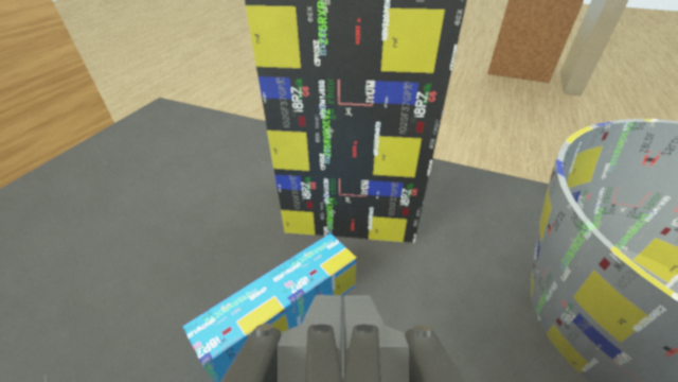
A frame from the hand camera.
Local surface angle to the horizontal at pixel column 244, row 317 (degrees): 0°
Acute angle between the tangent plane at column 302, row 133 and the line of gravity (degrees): 0°
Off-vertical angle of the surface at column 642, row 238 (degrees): 14°
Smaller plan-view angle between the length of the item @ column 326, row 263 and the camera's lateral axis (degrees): 40°
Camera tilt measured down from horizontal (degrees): 42°
